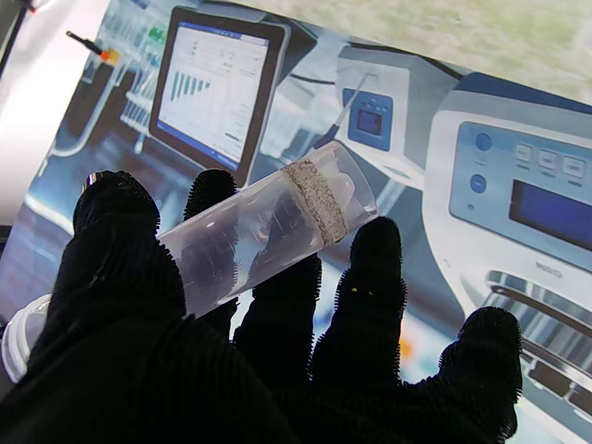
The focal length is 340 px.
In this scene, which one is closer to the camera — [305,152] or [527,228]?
[527,228]

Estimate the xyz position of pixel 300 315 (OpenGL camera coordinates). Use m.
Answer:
(0.001, -0.035, -0.126)

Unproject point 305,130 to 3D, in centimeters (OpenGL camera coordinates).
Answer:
(1.8, 19.1, -70.9)

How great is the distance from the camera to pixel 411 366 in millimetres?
556

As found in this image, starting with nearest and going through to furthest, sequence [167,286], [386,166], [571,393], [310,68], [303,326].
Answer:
1. [167,286]
2. [303,326]
3. [571,393]
4. [386,166]
5. [310,68]

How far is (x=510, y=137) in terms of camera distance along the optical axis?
57.0cm

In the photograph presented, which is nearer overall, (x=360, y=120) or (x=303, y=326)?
(x=303, y=326)

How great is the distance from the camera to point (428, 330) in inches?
21.93

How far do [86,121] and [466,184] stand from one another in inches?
41.38

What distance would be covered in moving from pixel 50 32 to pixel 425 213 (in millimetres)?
1335

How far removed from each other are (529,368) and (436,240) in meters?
0.216

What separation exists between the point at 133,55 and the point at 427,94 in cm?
81.6

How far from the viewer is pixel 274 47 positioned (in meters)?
0.766

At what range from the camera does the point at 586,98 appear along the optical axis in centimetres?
34.8

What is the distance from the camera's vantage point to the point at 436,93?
2.037 feet

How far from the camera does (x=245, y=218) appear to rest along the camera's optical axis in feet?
0.361

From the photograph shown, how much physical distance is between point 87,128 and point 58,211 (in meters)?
0.277

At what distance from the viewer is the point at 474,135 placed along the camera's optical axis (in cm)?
58.9

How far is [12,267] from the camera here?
102.2 cm

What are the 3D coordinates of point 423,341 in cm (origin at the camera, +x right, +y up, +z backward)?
(20.0, -19.1, -55.7)

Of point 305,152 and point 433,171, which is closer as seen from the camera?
point 433,171

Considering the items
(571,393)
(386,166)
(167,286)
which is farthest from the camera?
(386,166)
